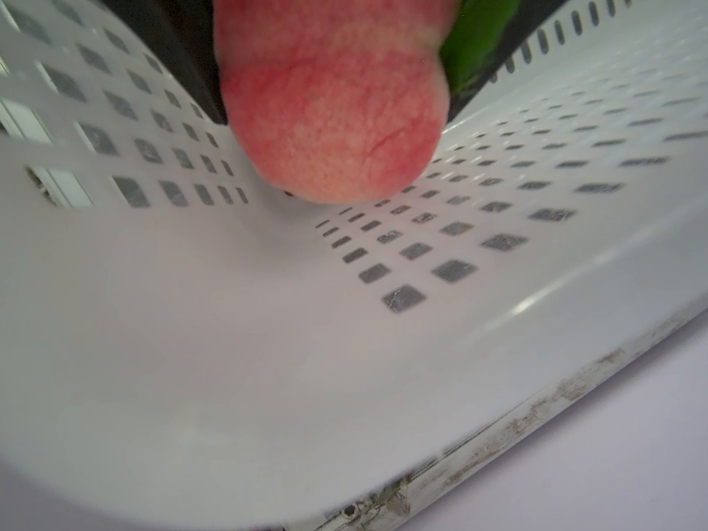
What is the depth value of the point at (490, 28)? 6.5 cm.
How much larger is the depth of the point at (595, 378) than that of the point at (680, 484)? 4.1 cm.
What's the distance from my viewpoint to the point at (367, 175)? 7.7 cm.
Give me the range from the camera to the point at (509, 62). 14.5 cm.
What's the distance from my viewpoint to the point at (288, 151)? 7.3 cm.
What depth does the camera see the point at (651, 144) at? 6.7 cm.
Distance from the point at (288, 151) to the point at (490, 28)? 5.0 cm.
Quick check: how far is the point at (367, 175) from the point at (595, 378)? 17.7 cm.
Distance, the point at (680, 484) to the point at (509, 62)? 18.2 cm.
